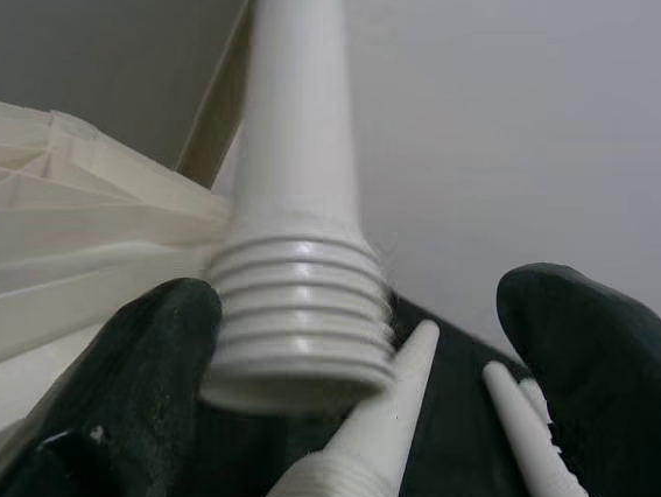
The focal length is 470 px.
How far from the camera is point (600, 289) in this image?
79mm

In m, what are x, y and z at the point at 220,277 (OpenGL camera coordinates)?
(-0.023, -0.006, -0.099)

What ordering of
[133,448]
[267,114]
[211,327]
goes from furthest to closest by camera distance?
[267,114], [211,327], [133,448]

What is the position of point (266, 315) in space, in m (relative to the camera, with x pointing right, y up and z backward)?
(-0.013, -0.013, -0.092)

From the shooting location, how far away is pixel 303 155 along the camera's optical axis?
11.5 centimetres

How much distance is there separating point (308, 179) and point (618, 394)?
0.241 feet

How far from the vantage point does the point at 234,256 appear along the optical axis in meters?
0.100

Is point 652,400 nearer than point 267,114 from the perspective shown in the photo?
Yes

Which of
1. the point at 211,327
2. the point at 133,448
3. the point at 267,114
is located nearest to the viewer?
the point at 133,448

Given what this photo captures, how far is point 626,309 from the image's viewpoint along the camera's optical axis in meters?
0.073

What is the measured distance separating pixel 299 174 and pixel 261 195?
1.0cm

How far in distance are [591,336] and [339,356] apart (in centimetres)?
4.2

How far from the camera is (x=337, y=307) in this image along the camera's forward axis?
0.306ft

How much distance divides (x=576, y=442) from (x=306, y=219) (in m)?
0.064

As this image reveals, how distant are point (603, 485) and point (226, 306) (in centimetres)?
7.0

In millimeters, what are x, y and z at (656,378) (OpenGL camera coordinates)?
(43, -17, -63)

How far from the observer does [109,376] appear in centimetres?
6.2

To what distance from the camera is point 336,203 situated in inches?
4.30

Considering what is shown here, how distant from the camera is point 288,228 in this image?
3.95 inches

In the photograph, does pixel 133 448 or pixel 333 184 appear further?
pixel 333 184

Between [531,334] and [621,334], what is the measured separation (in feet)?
0.074

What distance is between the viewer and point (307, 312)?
9.2 centimetres

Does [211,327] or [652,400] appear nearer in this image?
[652,400]
